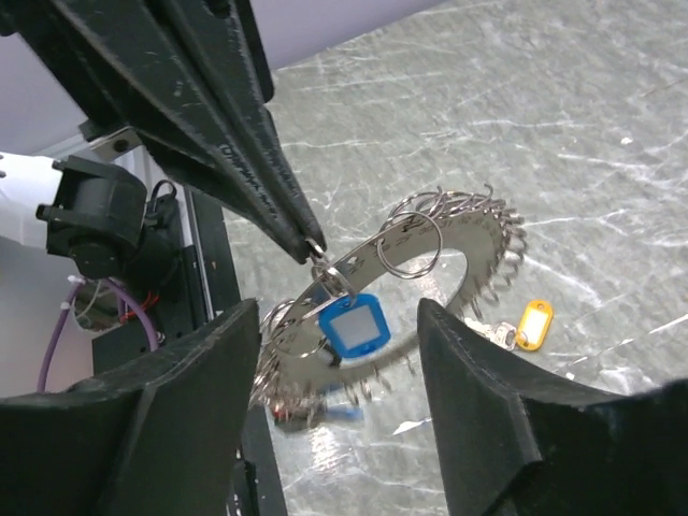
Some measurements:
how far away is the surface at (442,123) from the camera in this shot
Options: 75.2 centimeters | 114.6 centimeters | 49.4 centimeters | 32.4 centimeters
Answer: 49.4 centimeters
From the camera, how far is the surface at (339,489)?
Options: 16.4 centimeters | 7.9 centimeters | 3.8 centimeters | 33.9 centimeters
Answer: 33.9 centimeters
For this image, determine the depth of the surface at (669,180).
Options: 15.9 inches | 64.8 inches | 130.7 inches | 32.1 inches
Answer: 15.9 inches
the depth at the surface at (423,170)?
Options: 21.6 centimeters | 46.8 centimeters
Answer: 46.8 centimeters
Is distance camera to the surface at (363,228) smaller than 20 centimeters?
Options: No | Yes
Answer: No
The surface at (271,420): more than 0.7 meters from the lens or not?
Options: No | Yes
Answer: No
